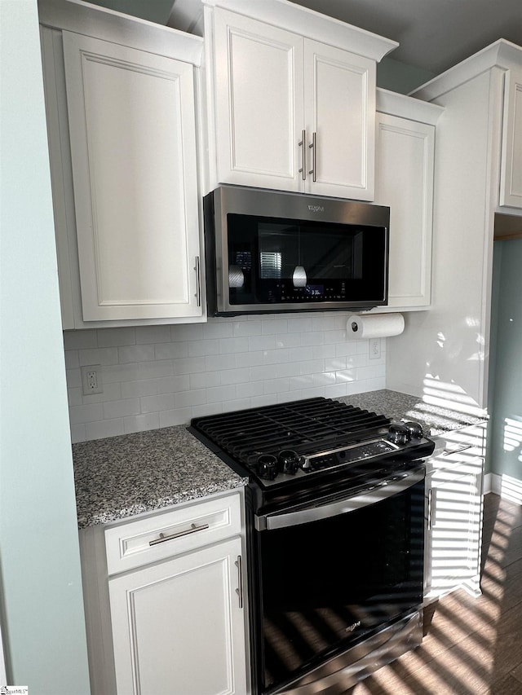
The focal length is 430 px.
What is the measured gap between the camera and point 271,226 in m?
1.57

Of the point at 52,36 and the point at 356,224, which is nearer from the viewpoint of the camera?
the point at 52,36

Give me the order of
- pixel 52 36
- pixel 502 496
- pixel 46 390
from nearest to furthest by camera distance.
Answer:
pixel 46 390 < pixel 52 36 < pixel 502 496

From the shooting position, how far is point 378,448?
1610mm

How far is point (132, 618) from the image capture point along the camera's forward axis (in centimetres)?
124

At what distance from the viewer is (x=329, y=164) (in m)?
1.69

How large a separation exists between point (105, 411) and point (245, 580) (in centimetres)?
86

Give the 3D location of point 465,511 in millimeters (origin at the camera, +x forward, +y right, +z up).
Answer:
(2023, 965, -775)

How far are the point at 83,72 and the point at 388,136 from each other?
1.30 meters

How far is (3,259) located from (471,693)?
6.91 ft

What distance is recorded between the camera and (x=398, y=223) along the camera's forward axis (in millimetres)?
2051

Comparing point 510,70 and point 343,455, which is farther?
point 510,70

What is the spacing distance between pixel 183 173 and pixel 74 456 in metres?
1.10

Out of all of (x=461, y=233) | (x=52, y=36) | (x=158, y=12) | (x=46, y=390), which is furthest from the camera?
(x=461, y=233)

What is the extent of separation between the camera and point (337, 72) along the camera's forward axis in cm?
167

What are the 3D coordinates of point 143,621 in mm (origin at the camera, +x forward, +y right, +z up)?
(1262, -347, -807)

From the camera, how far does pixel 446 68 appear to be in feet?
8.17

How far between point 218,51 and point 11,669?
186 cm

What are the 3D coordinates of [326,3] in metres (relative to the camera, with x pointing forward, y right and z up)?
(1.88, 0.29, 1.51)

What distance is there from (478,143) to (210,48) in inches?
49.3

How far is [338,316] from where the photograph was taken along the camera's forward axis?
7.62ft

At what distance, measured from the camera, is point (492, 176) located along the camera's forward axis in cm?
190

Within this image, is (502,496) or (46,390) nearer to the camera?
(46,390)
